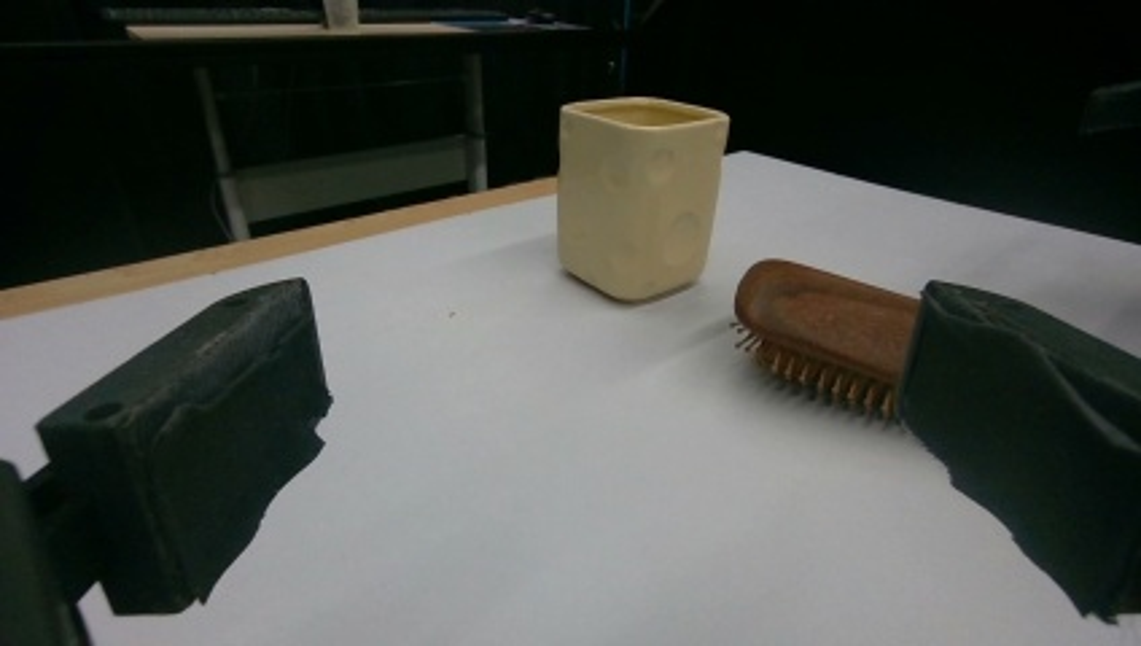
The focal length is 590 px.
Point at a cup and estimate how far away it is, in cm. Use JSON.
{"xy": [639, 144], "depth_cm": 31.4}
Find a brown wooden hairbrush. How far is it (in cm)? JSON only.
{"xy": [824, 327], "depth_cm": 26.4}
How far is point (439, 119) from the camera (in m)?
1.997
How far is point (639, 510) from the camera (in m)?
0.226
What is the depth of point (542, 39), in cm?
128.8
